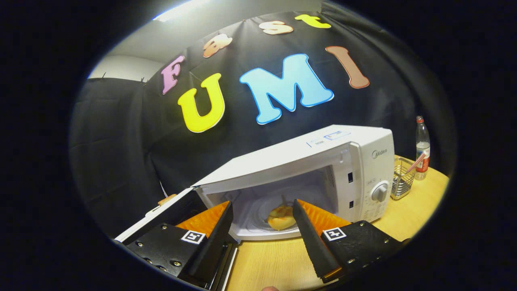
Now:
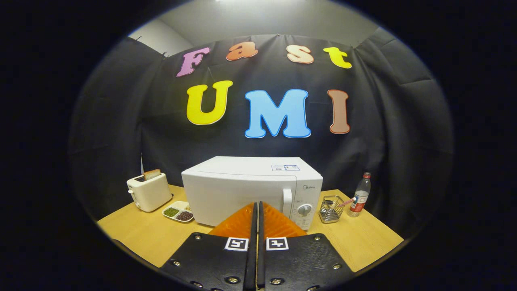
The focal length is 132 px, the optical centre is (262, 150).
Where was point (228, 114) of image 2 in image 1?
[229, 108]
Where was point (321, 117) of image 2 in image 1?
[334, 75]
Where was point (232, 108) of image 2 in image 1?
[232, 100]
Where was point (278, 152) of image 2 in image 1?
[305, 128]
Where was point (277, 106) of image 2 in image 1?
[280, 77]
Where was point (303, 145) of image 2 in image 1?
[329, 112]
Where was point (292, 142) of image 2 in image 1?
[316, 113]
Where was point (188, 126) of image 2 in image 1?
[193, 138]
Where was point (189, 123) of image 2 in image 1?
[193, 134]
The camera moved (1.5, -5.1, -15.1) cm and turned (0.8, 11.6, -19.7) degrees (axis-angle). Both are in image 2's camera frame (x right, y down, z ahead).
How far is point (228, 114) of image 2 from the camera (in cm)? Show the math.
In image 1: (229, 108)
Lens distortion: too large to triangulate
Depth by eye ≈ 68.8 cm
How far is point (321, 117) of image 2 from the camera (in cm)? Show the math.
In image 1: (334, 75)
Lens distortion: too large to triangulate
Depth by eye ≈ 64.4 cm
